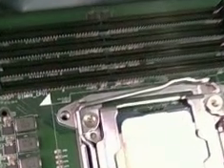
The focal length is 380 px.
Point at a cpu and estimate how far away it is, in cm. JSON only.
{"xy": [165, 155], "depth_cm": 19.6}
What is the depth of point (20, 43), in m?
0.212
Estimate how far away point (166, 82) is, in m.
0.212
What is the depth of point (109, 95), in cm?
20.9
